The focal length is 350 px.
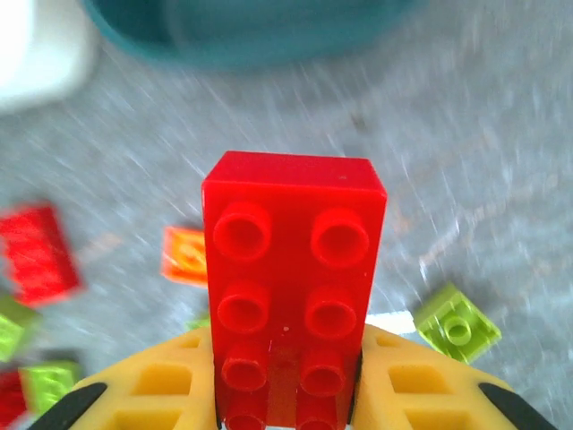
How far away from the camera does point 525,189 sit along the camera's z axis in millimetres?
198

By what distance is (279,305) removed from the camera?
0.216 feet

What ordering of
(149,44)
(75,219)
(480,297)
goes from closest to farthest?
(149,44), (480,297), (75,219)

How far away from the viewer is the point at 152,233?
0.763 feet

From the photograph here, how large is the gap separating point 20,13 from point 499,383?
8.72 inches

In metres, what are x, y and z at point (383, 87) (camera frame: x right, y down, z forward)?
(0.054, -0.072, 0.201)

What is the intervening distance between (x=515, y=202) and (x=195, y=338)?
0.195 meters

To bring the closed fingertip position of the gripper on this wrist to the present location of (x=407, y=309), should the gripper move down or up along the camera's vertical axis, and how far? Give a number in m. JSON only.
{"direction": "down", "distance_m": 0.025}

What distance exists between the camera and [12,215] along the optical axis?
22.5cm

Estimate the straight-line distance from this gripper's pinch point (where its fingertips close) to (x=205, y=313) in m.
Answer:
0.156

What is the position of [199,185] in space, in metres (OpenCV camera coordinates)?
(-0.058, -0.017, 0.224)

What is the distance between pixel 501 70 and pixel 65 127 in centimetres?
27.1

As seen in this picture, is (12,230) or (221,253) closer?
(221,253)

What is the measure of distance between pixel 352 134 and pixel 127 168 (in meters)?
0.147

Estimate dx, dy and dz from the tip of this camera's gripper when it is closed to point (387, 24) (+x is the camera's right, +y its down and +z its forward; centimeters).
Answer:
(3.8, -10.9, 4.3)

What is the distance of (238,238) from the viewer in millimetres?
61

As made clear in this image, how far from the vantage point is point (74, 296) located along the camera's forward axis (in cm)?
24.7

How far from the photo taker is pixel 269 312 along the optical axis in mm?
67

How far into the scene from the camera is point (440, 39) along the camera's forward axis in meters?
0.194

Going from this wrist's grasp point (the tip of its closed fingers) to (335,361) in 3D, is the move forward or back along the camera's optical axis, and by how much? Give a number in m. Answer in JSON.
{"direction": "back", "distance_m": 0.025}

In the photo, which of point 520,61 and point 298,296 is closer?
point 298,296

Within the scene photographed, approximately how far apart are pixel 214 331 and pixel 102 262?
20.8cm

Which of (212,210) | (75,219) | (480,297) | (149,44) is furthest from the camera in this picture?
(75,219)

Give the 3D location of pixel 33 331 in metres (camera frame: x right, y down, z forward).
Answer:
(-0.188, 0.088, 0.254)

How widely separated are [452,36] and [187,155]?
17.0cm

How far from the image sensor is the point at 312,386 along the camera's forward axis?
0.228 ft
